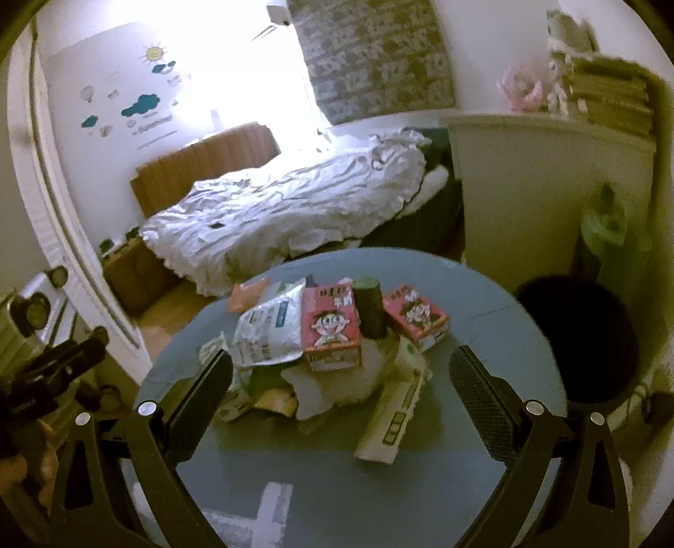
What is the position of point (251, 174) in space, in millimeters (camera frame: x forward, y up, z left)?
(2286, 926, 791)

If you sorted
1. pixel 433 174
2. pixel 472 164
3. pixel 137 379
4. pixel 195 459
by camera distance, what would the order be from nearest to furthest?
pixel 195 459, pixel 472 164, pixel 137 379, pixel 433 174

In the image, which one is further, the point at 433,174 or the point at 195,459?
the point at 433,174

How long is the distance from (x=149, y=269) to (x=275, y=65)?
2247 mm

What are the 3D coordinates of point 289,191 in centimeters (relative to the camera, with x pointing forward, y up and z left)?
(164.7, 53.3, 30.8)

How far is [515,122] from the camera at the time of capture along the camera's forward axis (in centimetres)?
44.6

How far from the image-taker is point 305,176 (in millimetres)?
1835

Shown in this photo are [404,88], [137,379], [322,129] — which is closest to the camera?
[137,379]

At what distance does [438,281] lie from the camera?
37.3cm

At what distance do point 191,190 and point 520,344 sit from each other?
2474mm

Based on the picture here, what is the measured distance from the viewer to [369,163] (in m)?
1.535

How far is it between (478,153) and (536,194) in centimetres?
18.3

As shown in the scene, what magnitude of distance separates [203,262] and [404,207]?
0.891 metres

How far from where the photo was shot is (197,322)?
1.428 ft

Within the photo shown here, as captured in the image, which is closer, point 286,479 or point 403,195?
point 286,479

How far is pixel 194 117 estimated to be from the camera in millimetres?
2088

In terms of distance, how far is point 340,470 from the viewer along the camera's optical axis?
193mm

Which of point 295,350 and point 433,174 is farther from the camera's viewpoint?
point 433,174

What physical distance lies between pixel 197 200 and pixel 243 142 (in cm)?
94.6

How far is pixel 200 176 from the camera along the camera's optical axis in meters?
2.211

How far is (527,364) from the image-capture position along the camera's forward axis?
0.715ft

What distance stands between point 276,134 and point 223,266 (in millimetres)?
2499

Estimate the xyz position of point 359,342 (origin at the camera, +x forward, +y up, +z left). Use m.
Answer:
(0.215, -0.056, -0.019)
